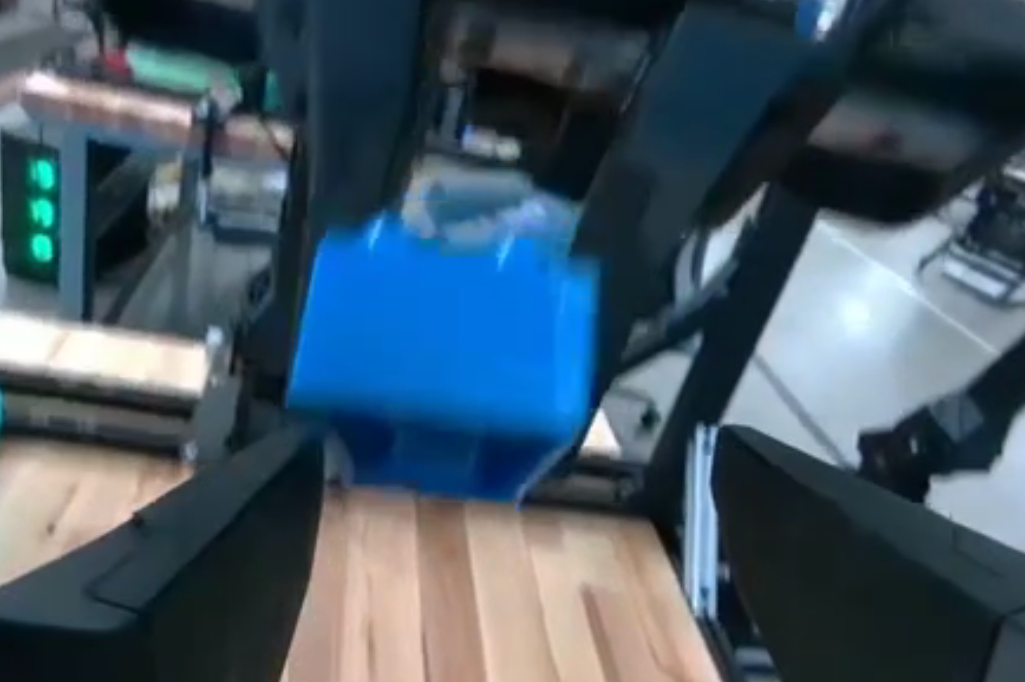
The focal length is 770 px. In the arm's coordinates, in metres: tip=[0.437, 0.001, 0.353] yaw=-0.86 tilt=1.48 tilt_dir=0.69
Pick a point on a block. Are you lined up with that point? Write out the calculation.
Block: pixel (447, 348)
Going straight down, the gripper lands at: (534, 463)
Offset right in the image ≈ -0.017 m
Offset up in the image ≈ -0.010 m, ignoring height (the point only appears above the landing spot because of the viewpoint)
Image right, in the arm's axes = (cos(yaw), sin(yaw)) = (cos(-0.86), sin(-0.86)) = (0.652, -0.758)
Image up, in the arm's axes = (-sin(yaw), cos(yaw)) = (0.758, 0.652)
Move = offset right * image right + offset up * image up = -0.017 * (0.652, -0.758) + (-0.010) * (0.758, 0.652) = (-0.019, 0.006) m
Goal = tip + move = (0.437, 0.001) + (-0.019, 0.006) = (0.418, 0.007) m
Length of the move = sqrt((-0.019)^2 + 0.006^2) = 0.01992 m
Lined up (within 0.02 m)? 0.01992 < 0.02, so yes
